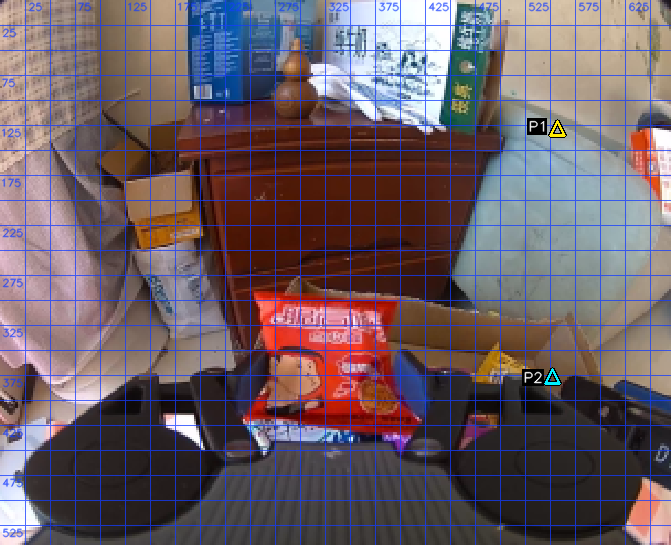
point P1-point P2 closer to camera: point P2
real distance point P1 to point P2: 35 cm
